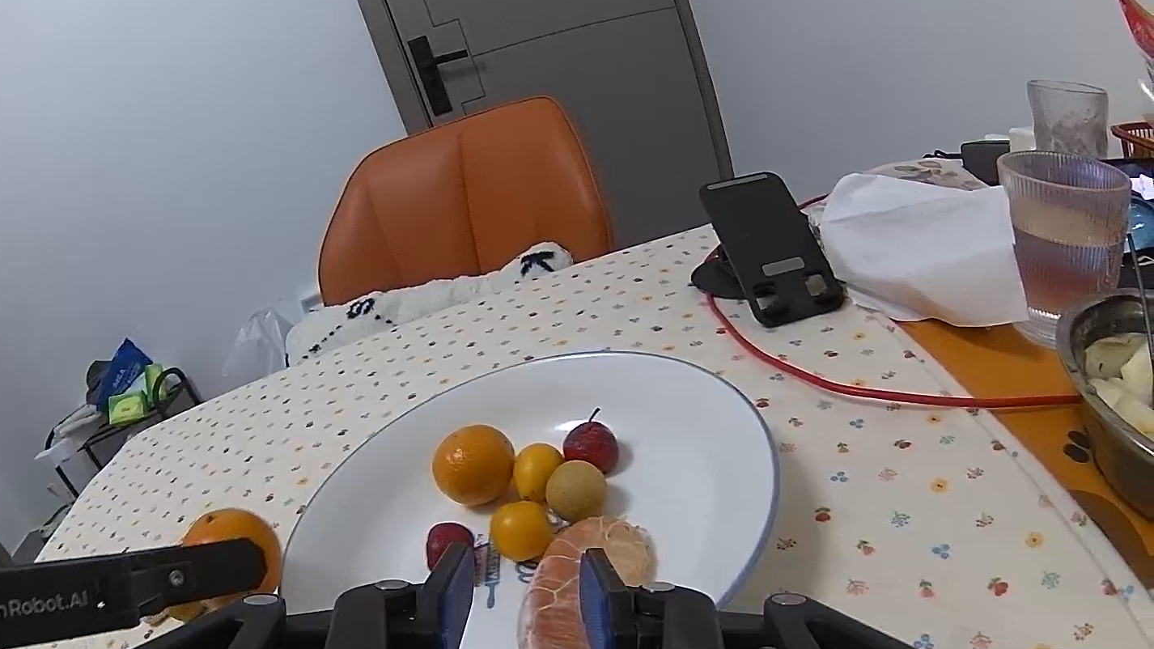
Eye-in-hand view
<question>Which horizontal direction does the orange fruit located at (473, 459) take toward the white plate located at (693, 477) in this image, right or left?</question>
<answer>Right.</answer>
<question>Is the orange fruit located at (473, 459) narrow enough for the robot's fingers, which open to 0.02m?</question>
<answer>No.</answer>
